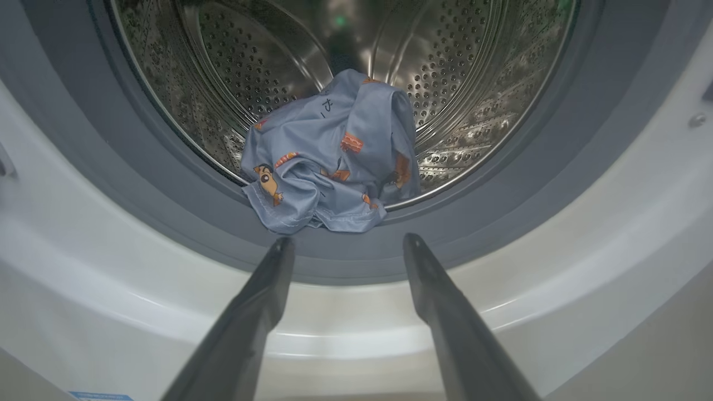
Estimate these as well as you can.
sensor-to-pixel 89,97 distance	5.1 in
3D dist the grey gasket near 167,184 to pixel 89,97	2.2 in
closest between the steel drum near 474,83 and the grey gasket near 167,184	the grey gasket
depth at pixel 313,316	8.5 in
